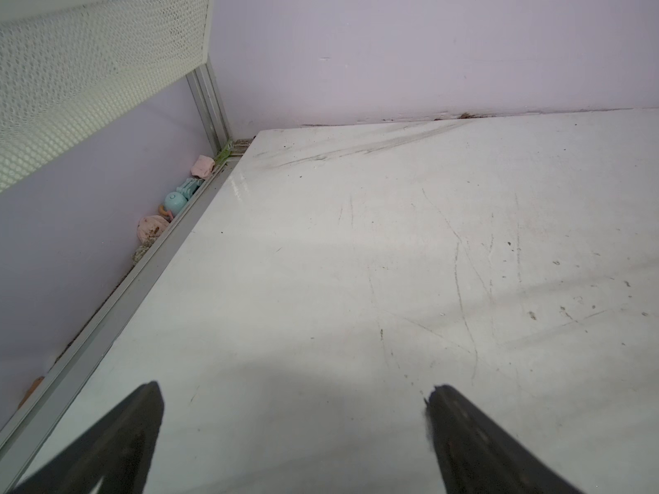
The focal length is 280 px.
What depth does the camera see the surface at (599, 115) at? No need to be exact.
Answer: 14 inches
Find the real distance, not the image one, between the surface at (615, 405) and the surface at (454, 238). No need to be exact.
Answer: 5 inches
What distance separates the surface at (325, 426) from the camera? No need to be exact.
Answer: 6 inches
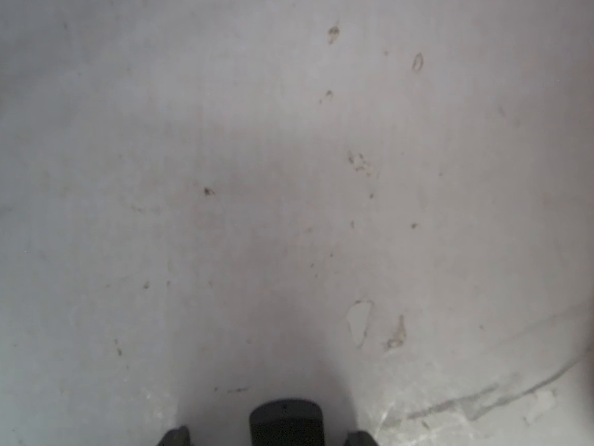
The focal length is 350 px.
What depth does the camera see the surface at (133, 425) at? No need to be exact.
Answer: 4 inches
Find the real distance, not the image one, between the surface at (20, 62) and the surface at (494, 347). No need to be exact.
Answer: 5 inches
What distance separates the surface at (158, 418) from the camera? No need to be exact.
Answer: 4 inches
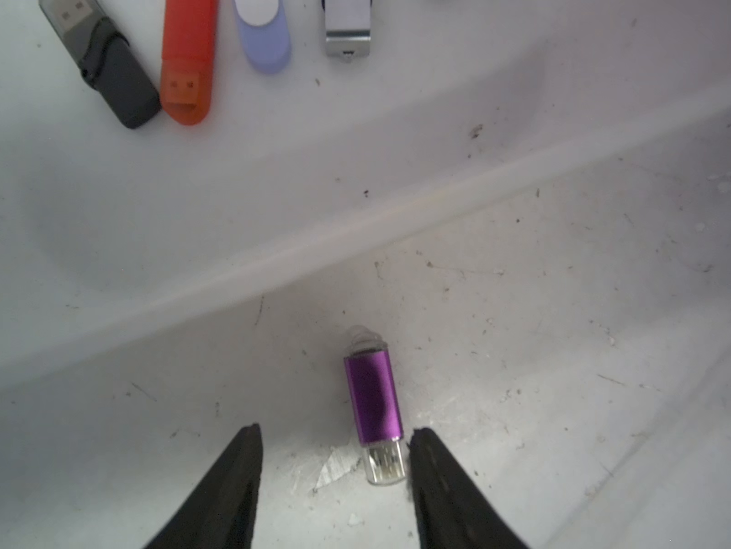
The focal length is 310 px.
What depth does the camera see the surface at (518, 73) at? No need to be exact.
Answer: 5 inches
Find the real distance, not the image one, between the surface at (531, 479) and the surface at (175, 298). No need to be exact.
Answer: 6 inches
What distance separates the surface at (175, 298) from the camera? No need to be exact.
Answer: 5 inches
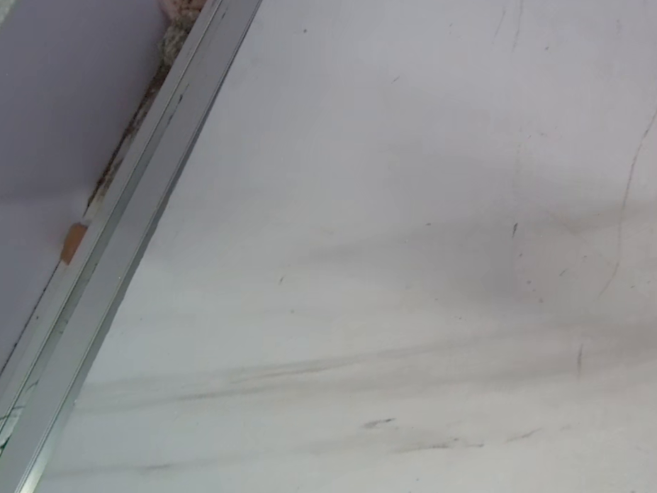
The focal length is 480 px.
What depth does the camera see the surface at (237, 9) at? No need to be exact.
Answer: 14 inches
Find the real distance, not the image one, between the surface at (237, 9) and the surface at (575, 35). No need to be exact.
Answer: 9 inches
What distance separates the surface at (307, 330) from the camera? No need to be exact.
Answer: 11 inches
